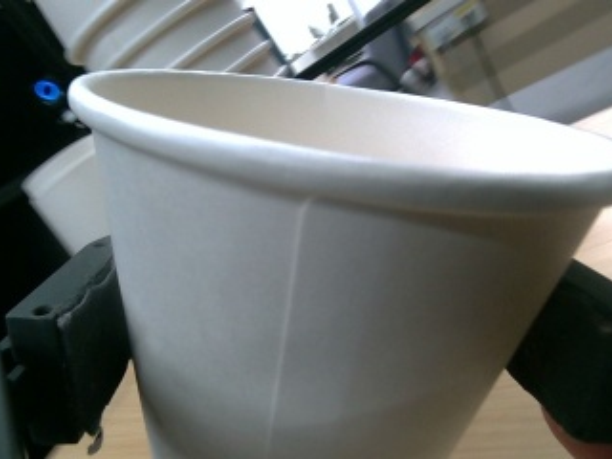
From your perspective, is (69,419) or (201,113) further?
(201,113)

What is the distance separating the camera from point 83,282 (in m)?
0.069

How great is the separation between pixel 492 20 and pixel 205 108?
5.037 ft

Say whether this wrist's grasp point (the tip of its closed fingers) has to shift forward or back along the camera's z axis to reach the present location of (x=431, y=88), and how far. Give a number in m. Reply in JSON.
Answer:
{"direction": "forward", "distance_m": 3.123}

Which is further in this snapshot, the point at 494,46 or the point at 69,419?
the point at 494,46

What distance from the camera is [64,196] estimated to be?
0.239 meters

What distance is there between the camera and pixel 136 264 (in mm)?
58

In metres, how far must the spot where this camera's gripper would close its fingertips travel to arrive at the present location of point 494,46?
1.538

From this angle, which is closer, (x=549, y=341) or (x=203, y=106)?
(x=549, y=341)

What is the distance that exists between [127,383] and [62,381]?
22.42 inches

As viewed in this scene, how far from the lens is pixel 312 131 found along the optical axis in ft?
0.399

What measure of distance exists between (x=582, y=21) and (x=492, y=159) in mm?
1563

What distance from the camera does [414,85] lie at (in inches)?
137.12

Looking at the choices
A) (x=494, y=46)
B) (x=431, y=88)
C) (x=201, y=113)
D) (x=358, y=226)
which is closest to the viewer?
(x=358, y=226)

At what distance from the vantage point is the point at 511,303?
56 millimetres

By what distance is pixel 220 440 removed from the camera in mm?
66

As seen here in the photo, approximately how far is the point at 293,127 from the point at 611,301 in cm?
8.3

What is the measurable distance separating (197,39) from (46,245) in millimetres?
1228

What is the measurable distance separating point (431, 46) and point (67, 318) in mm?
1572

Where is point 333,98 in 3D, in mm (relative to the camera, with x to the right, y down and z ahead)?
(8, -38, 122)

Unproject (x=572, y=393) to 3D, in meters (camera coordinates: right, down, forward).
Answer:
(0.044, 0.027, 0.071)

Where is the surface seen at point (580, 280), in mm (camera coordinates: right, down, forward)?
(47, 9, 74)

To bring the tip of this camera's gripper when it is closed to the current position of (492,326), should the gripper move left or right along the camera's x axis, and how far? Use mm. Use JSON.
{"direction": "right", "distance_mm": 24}

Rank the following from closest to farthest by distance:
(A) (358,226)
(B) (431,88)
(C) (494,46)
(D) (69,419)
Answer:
(A) (358,226) → (D) (69,419) → (C) (494,46) → (B) (431,88)

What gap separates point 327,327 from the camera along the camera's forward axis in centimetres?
5.1

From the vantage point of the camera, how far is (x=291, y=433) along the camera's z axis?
61 mm

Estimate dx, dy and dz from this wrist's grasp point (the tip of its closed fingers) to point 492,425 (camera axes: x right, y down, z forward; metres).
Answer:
(0.099, 0.099, 0.117)
